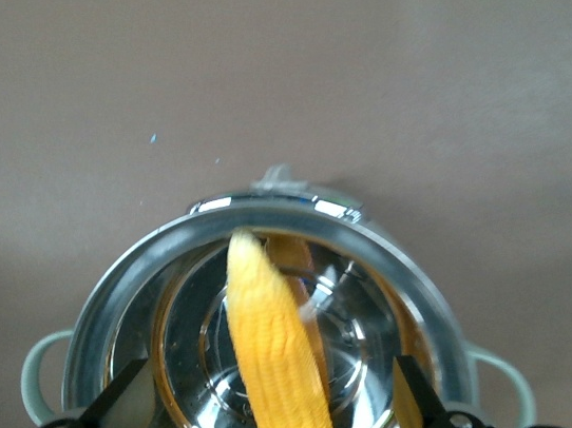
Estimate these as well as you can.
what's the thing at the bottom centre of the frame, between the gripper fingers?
A yellow ear of corn
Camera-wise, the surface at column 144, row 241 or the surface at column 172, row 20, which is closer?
The surface at column 144, row 241.
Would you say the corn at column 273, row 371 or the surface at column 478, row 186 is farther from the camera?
The surface at column 478, row 186.
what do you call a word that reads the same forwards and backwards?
A palindrome
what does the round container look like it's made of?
Shiny metal, probably stainless steel
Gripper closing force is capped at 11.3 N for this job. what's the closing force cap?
11.3 N
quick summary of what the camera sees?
A yellow ear of corn sits in a shiny metal pot with pale side handles on a brown surface, with dark gripper fingers at the bottom edge.
